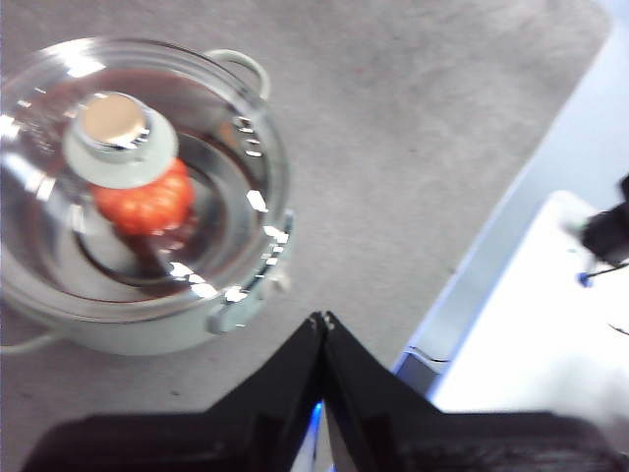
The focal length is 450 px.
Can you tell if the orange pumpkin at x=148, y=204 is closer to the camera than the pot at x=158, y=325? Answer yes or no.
no

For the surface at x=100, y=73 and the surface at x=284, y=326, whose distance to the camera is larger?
the surface at x=284, y=326

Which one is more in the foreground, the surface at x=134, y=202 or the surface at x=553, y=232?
the surface at x=134, y=202

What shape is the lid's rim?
Round, like a circle

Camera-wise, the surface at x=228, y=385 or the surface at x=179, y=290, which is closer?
the surface at x=179, y=290

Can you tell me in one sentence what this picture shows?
A pot with a clear lid sits on a grey surface with a bumpy orange object visible inside it, while a dark gripper reaches in from the bottom edge.

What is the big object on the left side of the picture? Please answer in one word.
Pot

